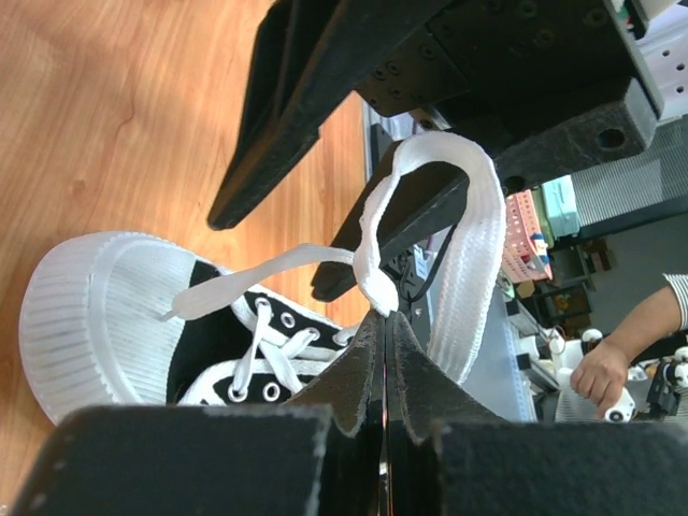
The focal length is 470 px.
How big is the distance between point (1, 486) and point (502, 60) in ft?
0.718

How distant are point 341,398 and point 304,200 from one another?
32.3 cm

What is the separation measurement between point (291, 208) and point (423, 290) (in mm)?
174

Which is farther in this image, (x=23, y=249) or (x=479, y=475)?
(x=23, y=249)

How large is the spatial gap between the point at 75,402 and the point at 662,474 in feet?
0.618

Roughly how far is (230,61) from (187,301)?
247 mm

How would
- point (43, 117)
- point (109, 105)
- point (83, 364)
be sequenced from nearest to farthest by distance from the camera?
1. point (83, 364)
2. point (43, 117)
3. point (109, 105)

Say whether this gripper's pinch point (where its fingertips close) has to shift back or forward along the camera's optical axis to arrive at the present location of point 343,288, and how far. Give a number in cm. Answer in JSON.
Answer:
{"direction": "forward", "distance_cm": 2.3}

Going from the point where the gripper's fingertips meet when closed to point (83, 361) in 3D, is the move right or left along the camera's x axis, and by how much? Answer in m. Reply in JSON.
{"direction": "left", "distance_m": 0.104}

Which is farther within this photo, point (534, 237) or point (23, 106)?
point (534, 237)

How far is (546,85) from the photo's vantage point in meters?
0.137

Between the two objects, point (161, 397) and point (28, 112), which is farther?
point (28, 112)

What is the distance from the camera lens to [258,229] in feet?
1.084

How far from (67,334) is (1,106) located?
0.365 ft

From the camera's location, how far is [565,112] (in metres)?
0.130

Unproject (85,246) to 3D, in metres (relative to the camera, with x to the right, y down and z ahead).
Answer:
(-0.098, -0.004, 0.188)

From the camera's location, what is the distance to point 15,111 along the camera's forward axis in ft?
0.707

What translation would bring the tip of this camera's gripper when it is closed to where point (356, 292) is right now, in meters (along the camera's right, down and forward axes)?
(-0.001, 0.012, 0.269)

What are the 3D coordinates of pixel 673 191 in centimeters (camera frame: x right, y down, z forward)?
(268.5, -54.2, 351.9)

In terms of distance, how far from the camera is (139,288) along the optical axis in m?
0.189

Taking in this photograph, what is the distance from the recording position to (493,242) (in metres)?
0.110

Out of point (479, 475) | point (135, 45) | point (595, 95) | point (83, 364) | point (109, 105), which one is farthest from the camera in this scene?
point (135, 45)

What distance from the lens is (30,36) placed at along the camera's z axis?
23.2 cm

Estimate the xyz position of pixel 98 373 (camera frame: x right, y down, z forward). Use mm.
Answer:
(-86, 41, 171)

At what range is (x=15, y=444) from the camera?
178 millimetres

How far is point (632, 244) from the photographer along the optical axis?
3.823m

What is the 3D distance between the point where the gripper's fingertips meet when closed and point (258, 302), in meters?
0.097
